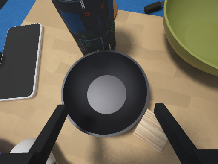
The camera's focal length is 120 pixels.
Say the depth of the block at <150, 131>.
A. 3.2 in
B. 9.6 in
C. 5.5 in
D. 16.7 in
C
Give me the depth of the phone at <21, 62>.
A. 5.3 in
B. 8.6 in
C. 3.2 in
B
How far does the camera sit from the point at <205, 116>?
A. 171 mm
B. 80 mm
A
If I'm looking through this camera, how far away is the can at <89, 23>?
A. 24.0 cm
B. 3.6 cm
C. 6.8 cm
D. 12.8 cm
D
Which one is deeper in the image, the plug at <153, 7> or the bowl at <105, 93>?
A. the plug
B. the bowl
A
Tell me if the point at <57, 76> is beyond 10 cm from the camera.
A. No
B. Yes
B
